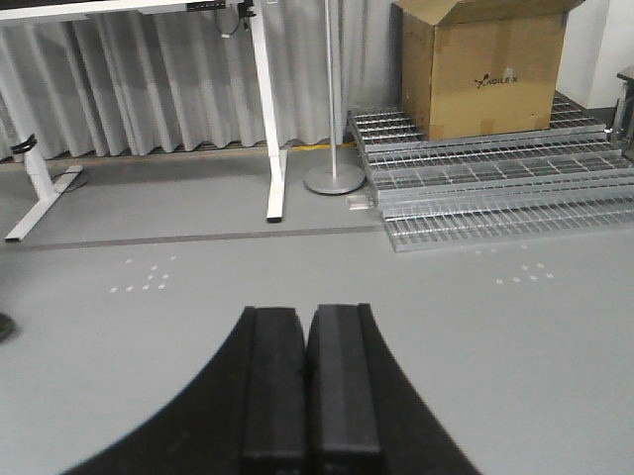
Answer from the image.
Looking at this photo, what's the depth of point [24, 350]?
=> around 1.41 m
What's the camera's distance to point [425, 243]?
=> around 1.70 m
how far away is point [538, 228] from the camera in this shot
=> around 1.73 m
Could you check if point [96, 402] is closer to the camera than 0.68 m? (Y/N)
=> N
